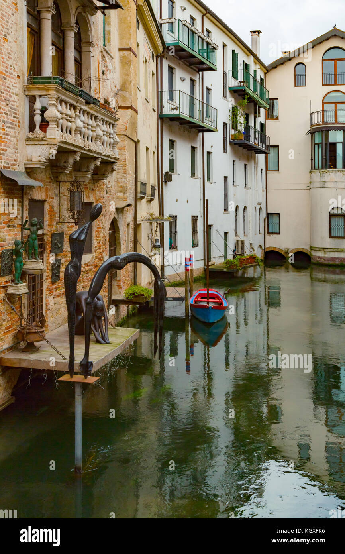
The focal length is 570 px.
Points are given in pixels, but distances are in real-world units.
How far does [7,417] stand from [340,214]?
111 feet

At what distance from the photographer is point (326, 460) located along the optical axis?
32.0 ft

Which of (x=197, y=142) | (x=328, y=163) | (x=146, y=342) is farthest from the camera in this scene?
(x=328, y=163)

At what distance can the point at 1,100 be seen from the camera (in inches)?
387

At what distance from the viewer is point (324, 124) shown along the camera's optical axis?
39.3 meters

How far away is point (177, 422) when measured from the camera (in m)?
11.3

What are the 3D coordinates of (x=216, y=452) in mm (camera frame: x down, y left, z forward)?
(3068, -777, 9914)

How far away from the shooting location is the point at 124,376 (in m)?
14.3

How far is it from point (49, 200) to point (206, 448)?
6.12 m

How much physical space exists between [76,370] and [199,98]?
24.2m

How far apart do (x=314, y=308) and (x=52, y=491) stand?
17152mm

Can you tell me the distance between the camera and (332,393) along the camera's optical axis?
43.2 ft

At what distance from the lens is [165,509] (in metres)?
8.03

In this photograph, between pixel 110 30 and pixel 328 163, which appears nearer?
pixel 110 30

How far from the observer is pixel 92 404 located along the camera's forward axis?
12.1 metres

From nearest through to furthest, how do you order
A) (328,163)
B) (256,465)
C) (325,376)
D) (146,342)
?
1. (256,465)
2. (325,376)
3. (146,342)
4. (328,163)

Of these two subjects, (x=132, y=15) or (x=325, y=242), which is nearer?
(x=132, y=15)

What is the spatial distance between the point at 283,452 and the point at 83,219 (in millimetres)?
7742

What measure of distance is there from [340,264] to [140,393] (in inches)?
1159

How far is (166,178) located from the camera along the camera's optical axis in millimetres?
25844

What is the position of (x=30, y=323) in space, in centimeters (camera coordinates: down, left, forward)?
(90, 274, 1097)

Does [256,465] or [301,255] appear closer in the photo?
[256,465]

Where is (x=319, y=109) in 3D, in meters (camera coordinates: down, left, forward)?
(-12.26, -10.77, 41.50)
